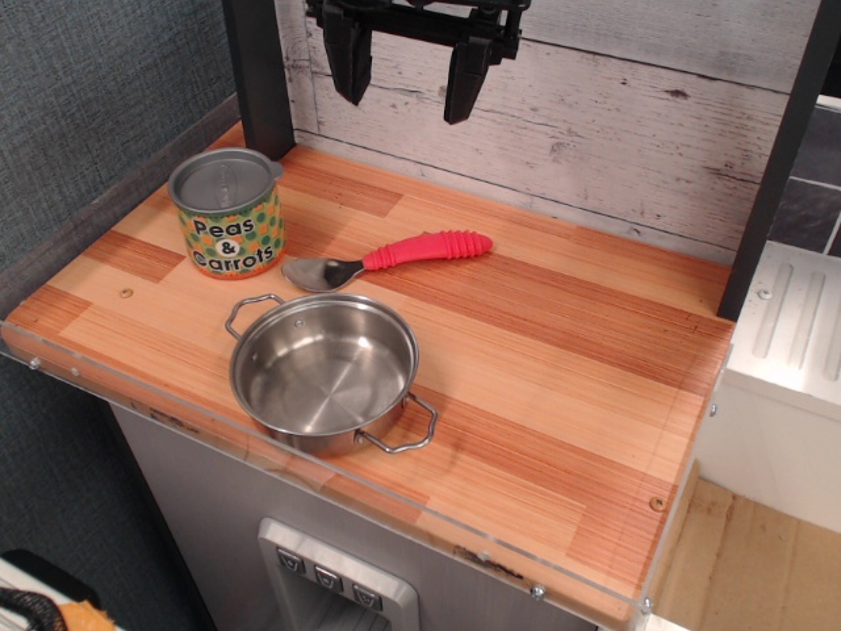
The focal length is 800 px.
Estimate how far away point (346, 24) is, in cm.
36.3
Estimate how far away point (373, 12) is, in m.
0.366
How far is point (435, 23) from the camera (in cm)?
36.4
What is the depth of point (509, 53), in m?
0.366
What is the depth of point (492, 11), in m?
0.360
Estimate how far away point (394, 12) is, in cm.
36.6
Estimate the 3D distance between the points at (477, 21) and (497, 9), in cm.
1.2
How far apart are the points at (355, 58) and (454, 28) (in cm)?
5.1
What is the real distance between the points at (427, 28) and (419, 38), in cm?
0.7
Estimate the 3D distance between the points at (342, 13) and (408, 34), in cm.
3.2
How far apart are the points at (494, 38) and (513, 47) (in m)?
0.009
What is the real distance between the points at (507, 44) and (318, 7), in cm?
9.0
